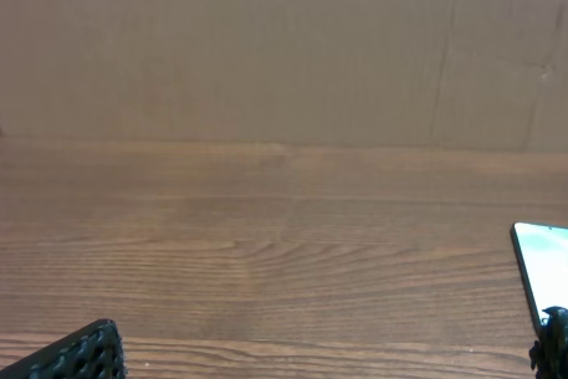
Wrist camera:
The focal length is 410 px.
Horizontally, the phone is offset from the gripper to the right.
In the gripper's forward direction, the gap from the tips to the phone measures 21 cm.
